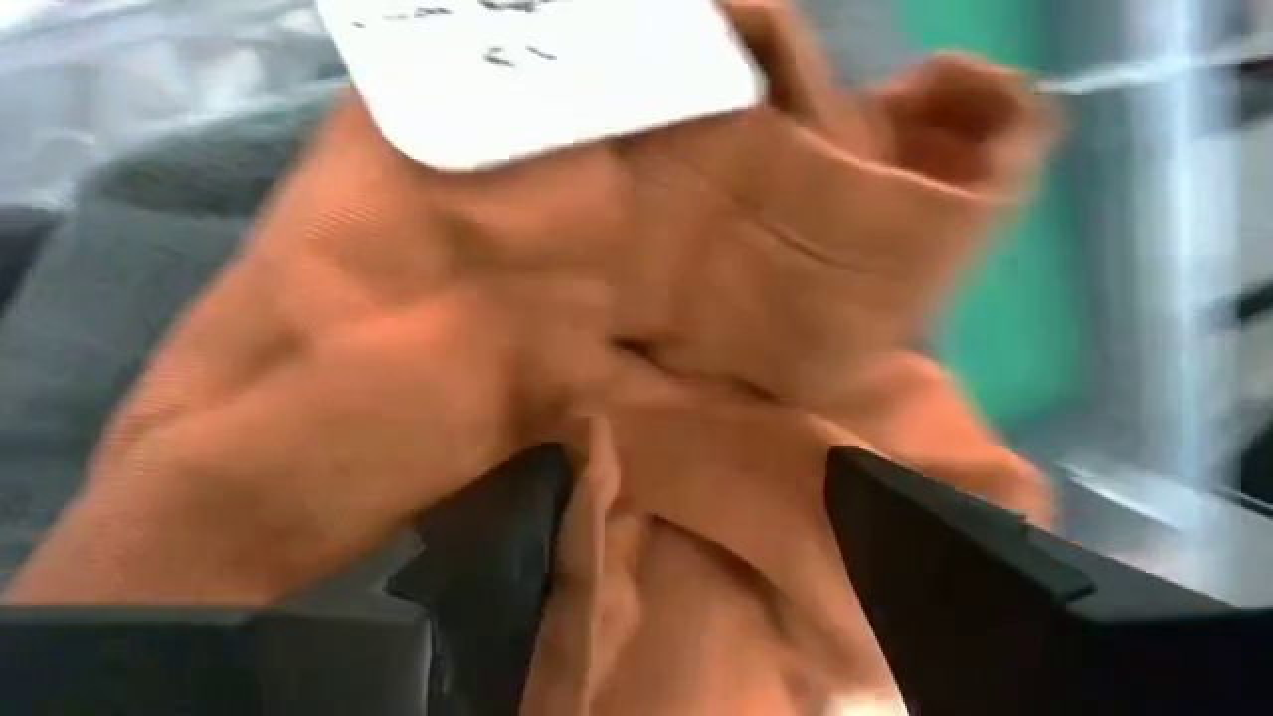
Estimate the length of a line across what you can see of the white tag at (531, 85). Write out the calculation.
True span ≈ 5.5 cm
Edges: (355, 85), (764, 85)
Span in pixels = 764 - 355 = 409 px
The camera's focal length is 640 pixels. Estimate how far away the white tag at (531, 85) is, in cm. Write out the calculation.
Depth = focal length * true span / span in pixels = 640 * 5.5 / 409 = 8.6 cm
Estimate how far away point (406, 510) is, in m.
0.08
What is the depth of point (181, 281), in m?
0.12
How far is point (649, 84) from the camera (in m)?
0.09
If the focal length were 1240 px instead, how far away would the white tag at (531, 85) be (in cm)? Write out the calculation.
Depth = focal length * true span / span in pixels = 1240 * 5.5 / 409 = 16.7 cm
